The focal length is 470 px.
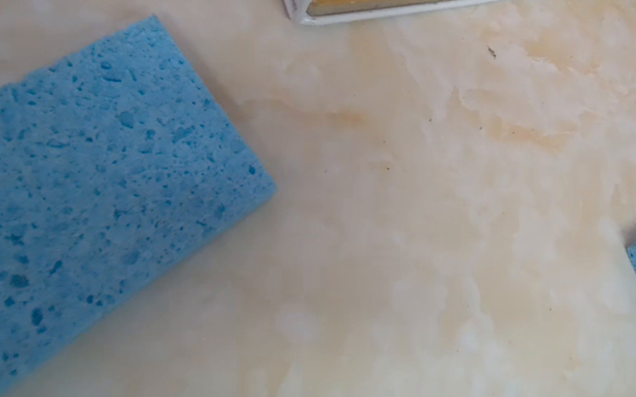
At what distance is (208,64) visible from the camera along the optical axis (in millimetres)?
208

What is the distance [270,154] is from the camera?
207 millimetres

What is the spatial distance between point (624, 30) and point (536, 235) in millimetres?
152

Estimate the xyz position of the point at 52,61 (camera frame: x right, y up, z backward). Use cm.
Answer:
(-9.3, 4.8, -19.7)

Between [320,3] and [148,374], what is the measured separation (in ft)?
0.50

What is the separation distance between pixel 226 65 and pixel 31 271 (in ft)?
0.32

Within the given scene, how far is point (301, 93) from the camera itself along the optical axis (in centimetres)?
21.4

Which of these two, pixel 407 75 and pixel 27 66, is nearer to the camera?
pixel 27 66

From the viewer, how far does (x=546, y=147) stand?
237 millimetres

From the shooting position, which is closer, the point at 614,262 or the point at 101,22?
the point at 101,22

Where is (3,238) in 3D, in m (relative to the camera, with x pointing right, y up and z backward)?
(-0.092, -0.010, -0.170)

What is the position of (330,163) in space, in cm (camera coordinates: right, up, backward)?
(0.7, 1.5, -21.1)

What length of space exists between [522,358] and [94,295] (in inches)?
6.89

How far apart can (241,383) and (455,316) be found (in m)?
0.09

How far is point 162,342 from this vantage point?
0.19m

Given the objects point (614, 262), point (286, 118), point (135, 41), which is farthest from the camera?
point (614, 262)

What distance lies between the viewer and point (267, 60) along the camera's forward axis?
0.21m

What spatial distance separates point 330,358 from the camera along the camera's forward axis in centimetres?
19.7

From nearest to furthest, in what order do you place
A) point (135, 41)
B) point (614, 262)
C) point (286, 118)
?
point (135, 41), point (286, 118), point (614, 262)

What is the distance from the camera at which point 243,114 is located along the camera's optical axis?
20.8cm

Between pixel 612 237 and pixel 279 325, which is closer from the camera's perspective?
pixel 279 325

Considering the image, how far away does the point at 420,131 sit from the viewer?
223 millimetres

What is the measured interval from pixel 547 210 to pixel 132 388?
0.634ft
